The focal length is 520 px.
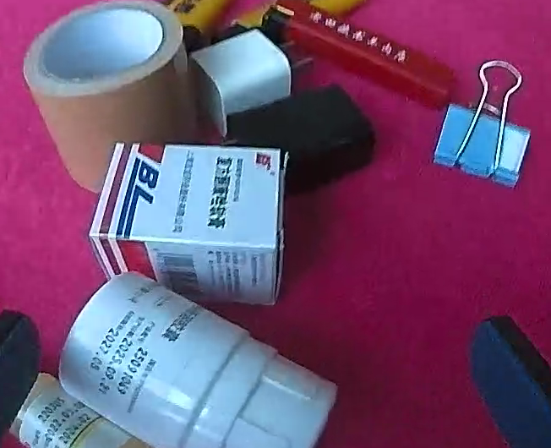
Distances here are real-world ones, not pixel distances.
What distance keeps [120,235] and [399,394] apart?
0.280ft

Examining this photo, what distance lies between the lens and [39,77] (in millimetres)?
139

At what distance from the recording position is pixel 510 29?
0.23 meters

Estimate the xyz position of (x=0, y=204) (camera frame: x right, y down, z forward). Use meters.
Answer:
(-0.098, -0.005, 0.168)

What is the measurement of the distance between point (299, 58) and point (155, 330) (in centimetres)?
13.5

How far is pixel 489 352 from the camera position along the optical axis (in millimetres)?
102

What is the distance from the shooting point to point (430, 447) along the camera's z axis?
0.13 m

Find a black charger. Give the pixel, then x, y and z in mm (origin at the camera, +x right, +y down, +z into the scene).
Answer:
[316, 133], at (13, -28, 163)

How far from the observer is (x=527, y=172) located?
0.18 meters

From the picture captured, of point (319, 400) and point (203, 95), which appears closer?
point (319, 400)

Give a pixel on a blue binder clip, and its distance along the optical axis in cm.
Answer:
(485, 142), 17.3 cm

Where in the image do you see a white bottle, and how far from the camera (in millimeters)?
(198, 387), 105 millimeters

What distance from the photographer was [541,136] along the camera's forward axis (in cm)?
19.0

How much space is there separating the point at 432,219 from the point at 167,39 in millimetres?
102

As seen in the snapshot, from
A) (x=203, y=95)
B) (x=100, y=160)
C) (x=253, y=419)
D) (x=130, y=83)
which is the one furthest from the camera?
(x=203, y=95)

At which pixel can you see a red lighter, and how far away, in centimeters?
(367, 49), 19.2 centimeters

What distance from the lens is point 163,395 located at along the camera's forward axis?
10.4cm

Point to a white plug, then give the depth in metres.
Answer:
[244, 70], 0.172 metres

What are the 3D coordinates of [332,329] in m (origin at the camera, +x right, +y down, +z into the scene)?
(0.016, 0.030, 0.146)

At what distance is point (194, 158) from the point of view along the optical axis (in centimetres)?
14.0

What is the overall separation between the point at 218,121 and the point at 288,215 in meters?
0.04

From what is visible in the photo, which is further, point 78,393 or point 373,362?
point 373,362

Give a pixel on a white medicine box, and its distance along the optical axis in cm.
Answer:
(198, 231), 12.7 cm
